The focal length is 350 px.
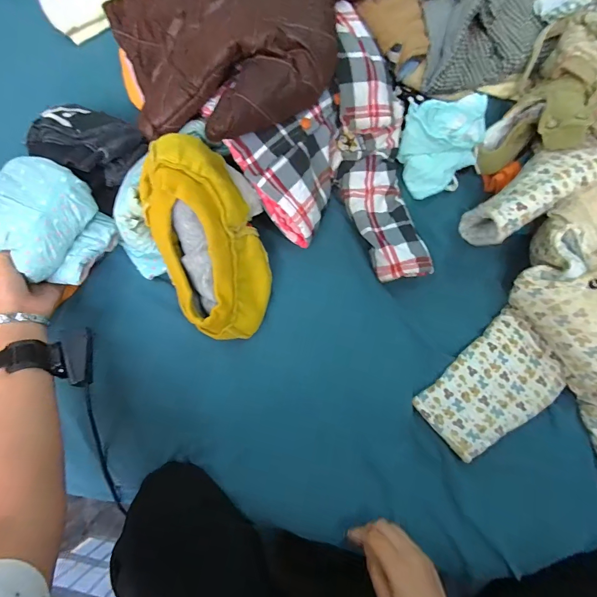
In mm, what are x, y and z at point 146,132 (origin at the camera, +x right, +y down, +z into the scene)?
(-202, -220, 448)

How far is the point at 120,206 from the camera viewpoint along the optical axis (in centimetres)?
44.6

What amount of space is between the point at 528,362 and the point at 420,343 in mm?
144

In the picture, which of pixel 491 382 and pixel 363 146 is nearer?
pixel 491 382

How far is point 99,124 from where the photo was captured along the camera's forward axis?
508mm

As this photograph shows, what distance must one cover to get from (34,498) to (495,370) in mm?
546

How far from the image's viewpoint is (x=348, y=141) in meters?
0.555

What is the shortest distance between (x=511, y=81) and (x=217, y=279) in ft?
2.233

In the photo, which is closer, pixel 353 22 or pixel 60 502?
pixel 60 502

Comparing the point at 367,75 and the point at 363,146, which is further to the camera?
the point at 363,146

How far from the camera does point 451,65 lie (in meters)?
0.601

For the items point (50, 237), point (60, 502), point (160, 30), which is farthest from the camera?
point (160, 30)

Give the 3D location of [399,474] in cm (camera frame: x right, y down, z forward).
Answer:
(13.4, 23.3, 46.9)

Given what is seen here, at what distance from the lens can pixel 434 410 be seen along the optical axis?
1.559 feet

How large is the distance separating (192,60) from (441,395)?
55.1 cm

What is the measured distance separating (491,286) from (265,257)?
1.210 ft

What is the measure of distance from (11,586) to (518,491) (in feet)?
1.791

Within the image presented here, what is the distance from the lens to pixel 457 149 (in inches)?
21.84

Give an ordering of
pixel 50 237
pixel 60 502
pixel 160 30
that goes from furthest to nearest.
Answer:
pixel 160 30 → pixel 50 237 → pixel 60 502

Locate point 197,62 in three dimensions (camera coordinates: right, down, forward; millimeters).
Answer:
(-127, -298, 426)

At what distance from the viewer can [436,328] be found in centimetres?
54.1

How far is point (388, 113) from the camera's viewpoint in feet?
1.749

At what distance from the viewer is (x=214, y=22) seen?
1.441 ft
